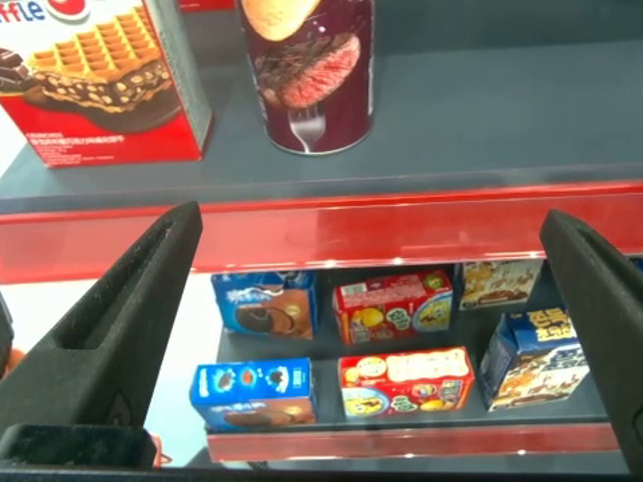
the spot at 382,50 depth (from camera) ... 30.8 cm
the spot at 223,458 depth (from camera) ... 51.2 cm
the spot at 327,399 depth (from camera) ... 51.3 cm
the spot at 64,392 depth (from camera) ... 7.1 cm
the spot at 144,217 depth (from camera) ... 23.3 cm
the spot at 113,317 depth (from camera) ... 8.8 cm
